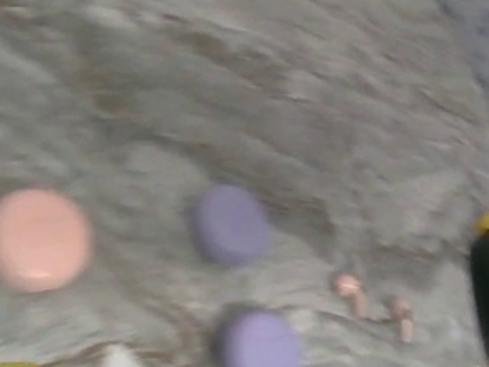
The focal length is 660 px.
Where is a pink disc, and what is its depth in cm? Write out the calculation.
Pixel: (36, 232)
Edge pixels: (36, 190), (36, 290)
Size in the image = 290 - 190 = 100 px
Actual size ≈ 4.6 cm
Distance from the camera = focal length × actual size / size in the image = 660 × 4.6 / 100 = 30.4 cm
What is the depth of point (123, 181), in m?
0.37
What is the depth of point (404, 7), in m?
0.77
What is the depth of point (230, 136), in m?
0.45
